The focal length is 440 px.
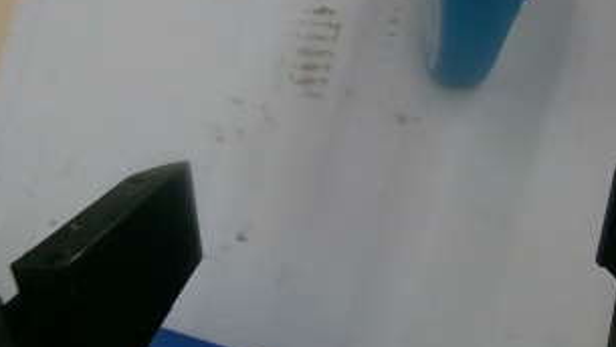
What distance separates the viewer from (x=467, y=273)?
0.944 feet

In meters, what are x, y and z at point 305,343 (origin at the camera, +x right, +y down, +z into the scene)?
(-0.001, 0.118, 0.307)

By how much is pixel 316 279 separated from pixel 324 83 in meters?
0.142

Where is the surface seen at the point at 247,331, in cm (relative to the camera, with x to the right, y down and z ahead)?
(-4.2, 11.2, 31.7)

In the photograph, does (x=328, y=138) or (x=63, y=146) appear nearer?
(x=328, y=138)

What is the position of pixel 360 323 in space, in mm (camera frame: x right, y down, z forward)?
(37, 103, 300)

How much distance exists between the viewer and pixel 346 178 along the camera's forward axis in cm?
31.4

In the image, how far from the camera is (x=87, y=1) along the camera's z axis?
1.244ft

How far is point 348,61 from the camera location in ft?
1.061

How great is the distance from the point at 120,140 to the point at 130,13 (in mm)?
105

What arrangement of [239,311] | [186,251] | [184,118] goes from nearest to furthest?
[186,251] < [239,311] < [184,118]

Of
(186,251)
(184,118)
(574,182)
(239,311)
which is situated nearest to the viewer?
(186,251)

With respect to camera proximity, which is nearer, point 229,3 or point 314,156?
point 314,156

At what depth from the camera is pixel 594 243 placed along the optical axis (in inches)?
10.70

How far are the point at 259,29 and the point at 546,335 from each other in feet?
0.981

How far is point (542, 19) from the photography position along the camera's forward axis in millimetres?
296

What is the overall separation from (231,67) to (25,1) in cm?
19.7

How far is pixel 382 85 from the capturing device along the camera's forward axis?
1.036ft

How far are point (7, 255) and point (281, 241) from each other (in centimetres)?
22.2

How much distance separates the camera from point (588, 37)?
0.943 feet

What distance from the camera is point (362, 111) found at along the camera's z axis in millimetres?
317

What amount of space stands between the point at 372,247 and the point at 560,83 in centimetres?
17.5
